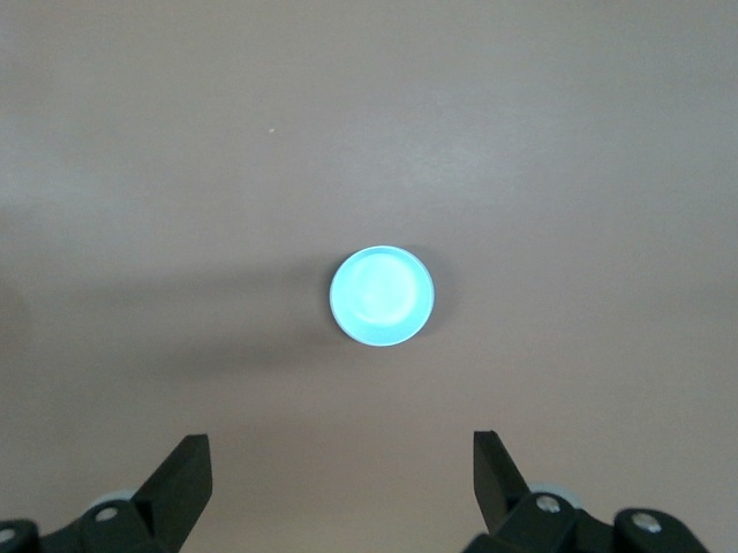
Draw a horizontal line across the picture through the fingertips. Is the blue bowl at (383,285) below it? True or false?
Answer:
false
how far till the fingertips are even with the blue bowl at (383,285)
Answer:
39.5 cm
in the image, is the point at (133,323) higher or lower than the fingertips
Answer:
higher
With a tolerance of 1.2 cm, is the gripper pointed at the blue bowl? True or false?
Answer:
false
